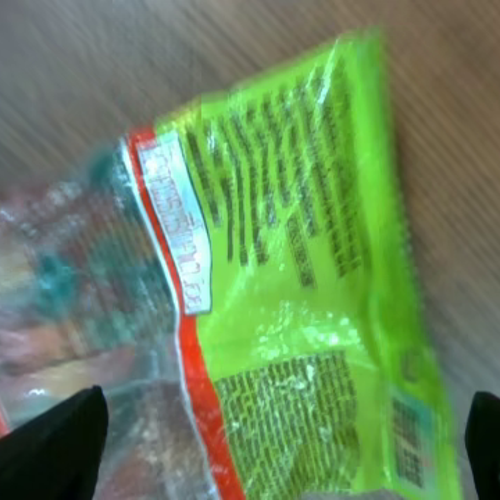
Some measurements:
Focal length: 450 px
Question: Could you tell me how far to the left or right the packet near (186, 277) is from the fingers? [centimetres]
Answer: It's 3.3 cm left.

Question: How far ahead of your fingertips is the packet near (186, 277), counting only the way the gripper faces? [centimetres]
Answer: Around 5.8 cm to go.

